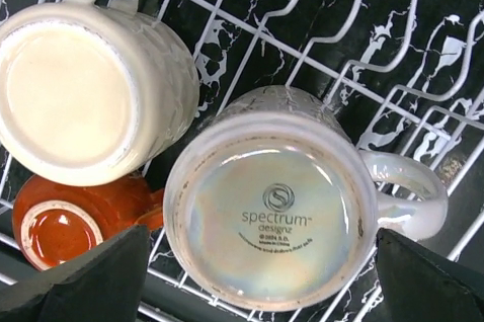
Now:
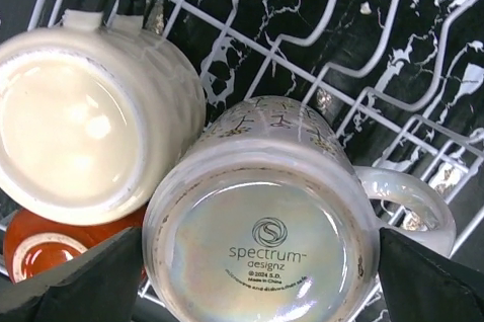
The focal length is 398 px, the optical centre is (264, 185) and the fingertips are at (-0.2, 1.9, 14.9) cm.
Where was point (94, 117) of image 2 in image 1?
[92, 83]
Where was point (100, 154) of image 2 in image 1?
[98, 117]
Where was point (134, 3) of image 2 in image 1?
out of view
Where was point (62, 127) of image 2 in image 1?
[63, 92]
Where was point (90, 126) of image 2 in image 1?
[89, 91]
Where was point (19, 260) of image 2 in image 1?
[27, 227]
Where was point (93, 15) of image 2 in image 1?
out of view
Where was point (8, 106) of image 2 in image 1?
[15, 74]
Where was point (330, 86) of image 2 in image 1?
[316, 61]
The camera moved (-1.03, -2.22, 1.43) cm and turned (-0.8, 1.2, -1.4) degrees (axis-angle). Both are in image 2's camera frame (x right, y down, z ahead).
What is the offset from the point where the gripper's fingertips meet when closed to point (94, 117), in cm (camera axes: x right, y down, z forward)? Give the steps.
Match in image 1: (92, 83)
Lens distortion: small
Corrected for the turn = (92, 83) rotated by (0.8, -1.2, 1.4) degrees = (84, 72)
Shift in y = 72 - 117 = -45 px
Pixels from centre = 72 - 185 = -113 px
Depth = (focal length * move down - pixels from centre * move ahead) / shift = (398 * (-2.22) - (-113) * 1.43) / (-45) = (-883.56 - (-161.59)) / (-45) = -721.97 / (-45) = 16.0 cm
Right of the camera = (x - centre x) * depth / focal length = (94 - 264) * 16.0 / 398 = -6.8 cm
Down from the camera = (y - centre y) * depth / focal length = (117 - 185) * 16.0 / 398 = -2.7 cm
Offset = (right, down, depth) - fingertips = (-6.8, -2.7, 16.0) - (-0.2, 1.9, 14.9) = (-6.6, -4.6, 1.1) cm
Between the fingers? no
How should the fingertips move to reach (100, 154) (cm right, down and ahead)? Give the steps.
Match in image 1: (98, 117)
Lens distortion: small
Corrected for the turn = (98, 117) rotated by (0.8, -1.2, 1.4) degrees = (89, 106)
Shift in y = 106 - 154 = -48 px
Pixels from centre = 106 - 185 = -79 px
Depth = (focal length * move down - pixels from centre * move ahead) / shift = (398 * (-2.22) - (-79) * 1.43) / (-48) = (-883.56 - (-112.97)) / (-48) = -770.59 / (-48) = 16.1 cm
Right of the camera = (x - centre x) * depth / focal length = (100 - 264) * 16.1 / 398 = -6.6 cm
Down from the camera = (y - centre y) * depth / focal length = (154 - 185) * 16.1 / 398 = -1.3 cm
Offset = (right, down, depth) - fingertips = (-6.6, -1.3, 16.1) - (-0.2, 1.9, 14.9) = (-6.4, -3.2, 1.2) cm
Between the fingers? no
